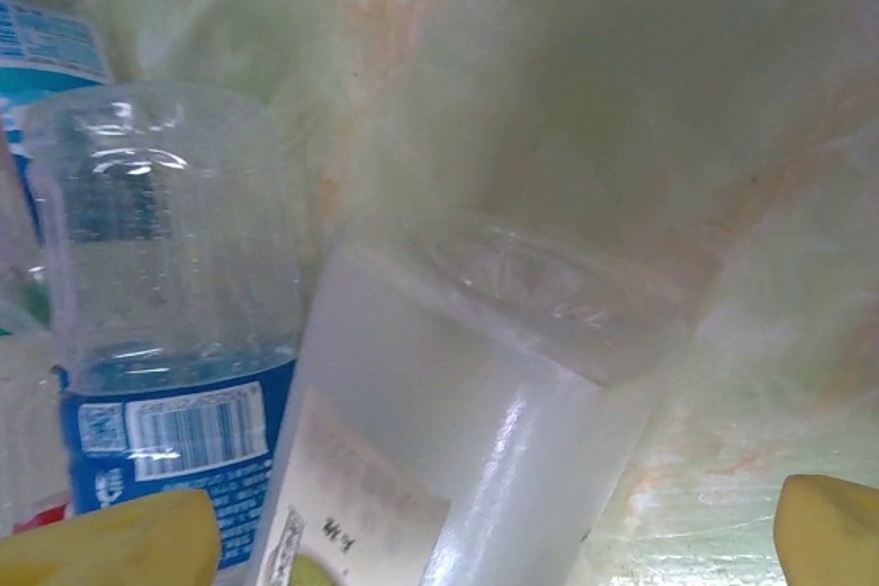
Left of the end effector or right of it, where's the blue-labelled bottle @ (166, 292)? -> Left.
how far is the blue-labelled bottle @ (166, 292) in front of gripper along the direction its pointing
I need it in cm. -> 6.5 centimeters.
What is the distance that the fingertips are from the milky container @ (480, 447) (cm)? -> 1.2 centimeters.
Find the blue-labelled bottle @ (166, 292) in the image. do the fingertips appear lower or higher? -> Lower.
